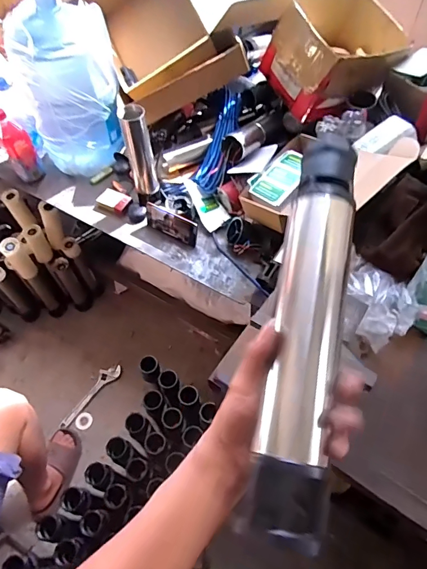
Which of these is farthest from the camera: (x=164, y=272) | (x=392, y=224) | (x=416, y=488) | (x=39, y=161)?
(x=164, y=272)

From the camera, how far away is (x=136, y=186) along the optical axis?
3.936ft

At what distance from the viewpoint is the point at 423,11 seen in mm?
1343

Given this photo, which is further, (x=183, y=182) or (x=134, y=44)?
(x=134, y=44)

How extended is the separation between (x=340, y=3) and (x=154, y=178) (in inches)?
31.39

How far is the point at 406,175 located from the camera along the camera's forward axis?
89.1 centimetres

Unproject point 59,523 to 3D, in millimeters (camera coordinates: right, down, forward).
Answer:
(-384, 599, 1040)

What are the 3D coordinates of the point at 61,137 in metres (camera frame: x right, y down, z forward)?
(-0.455, -0.440, 1.244)

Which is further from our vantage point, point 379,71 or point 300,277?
point 379,71

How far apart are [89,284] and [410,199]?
1.325 metres

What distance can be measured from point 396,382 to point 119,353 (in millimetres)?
1145

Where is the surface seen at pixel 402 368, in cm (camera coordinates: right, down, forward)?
(35.8, 16.0, 78.6)

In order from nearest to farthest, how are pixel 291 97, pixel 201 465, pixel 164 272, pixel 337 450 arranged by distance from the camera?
pixel 337 450
pixel 201 465
pixel 291 97
pixel 164 272

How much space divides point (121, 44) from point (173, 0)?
21.5 cm

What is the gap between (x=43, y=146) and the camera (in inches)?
52.50

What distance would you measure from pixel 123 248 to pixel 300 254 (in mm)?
1437

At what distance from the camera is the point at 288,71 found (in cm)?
111.8

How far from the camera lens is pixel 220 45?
3.769 feet

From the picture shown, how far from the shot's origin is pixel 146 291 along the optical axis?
1.704m

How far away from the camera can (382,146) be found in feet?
3.250

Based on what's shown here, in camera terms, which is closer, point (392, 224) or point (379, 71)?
point (392, 224)

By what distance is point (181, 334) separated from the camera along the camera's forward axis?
1.665 m

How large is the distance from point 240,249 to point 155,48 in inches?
31.24
